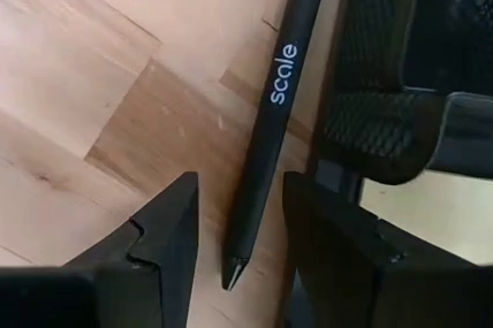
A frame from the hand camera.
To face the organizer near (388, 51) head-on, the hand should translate 36 millimetres to the right and 39 millimetres up.
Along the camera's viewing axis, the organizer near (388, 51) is 97 millimetres out.
